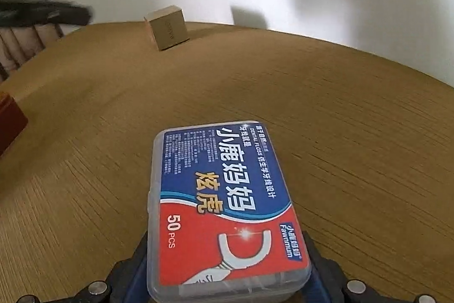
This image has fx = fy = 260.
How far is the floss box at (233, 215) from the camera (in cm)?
10.4
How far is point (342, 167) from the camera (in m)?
0.154
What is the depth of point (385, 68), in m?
0.216
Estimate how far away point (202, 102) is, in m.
0.219
